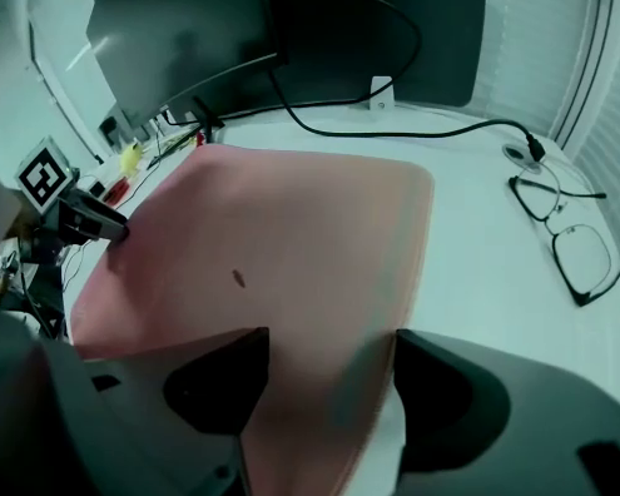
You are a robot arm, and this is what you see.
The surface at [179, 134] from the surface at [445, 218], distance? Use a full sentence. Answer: Measured point to point, the surface at [179, 134] and the surface at [445, 218] are 0.662 m apart.
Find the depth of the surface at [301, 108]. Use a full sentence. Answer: From where the picture was taken, the surface at [301, 108] is about 0.332 m away.
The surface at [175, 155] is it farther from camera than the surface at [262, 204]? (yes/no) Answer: Yes.
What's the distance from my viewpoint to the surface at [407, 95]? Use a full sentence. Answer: Looking through the camera, the surface at [407, 95] is about 0.236 m away.
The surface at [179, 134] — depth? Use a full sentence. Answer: In camera coordinates, the surface at [179, 134] has a depth of 0.448 m.
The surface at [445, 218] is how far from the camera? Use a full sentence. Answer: The surface at [445, 218] is at a depth of 0.140 m.
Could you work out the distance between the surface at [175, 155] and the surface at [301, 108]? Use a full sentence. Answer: The 3D distance between the surface at [175, 155] and the surface at [301, 108] comes to 0.331 m.
